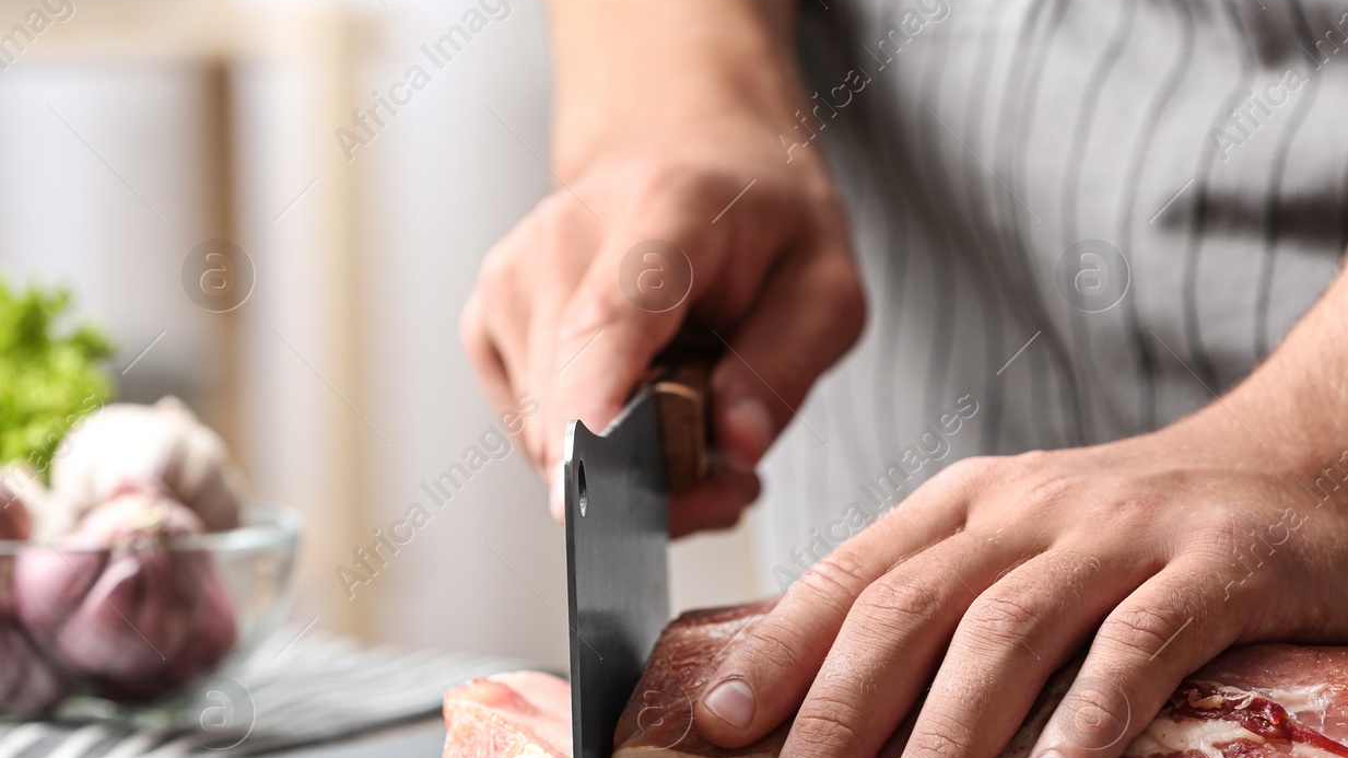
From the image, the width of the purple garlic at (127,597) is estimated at 5.4 cm.
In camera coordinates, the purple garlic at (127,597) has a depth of 67.9 cm.
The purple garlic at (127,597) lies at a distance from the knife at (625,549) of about 18.6 cm.
